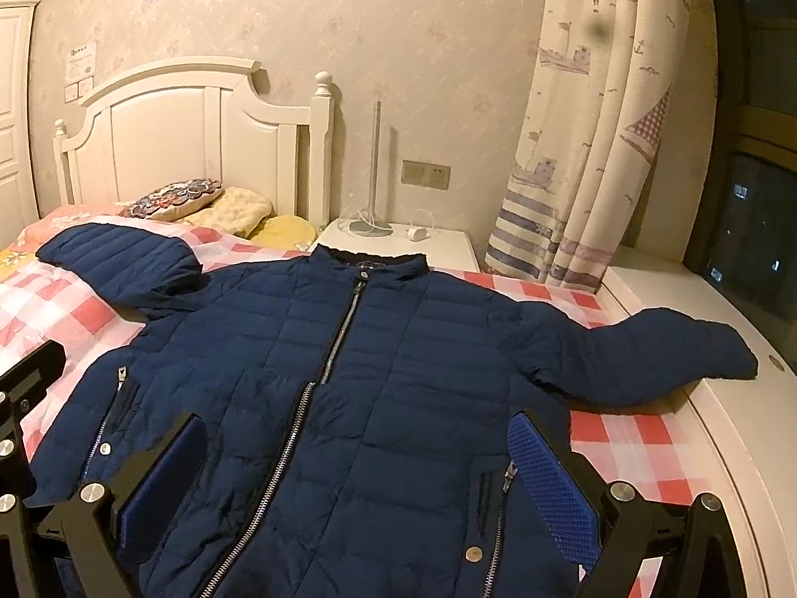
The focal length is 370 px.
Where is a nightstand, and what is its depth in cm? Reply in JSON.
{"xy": [445, 249], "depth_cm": 116.5}
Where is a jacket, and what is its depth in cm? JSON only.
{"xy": [357, 534], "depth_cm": 23.6}
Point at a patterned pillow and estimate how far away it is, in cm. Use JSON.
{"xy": [175, 201], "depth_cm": 103.3}
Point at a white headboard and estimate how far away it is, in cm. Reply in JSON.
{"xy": [178, 119], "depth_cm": 119.8}
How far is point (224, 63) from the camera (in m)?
1.056
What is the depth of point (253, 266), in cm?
60.6
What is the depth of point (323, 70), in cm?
108.8
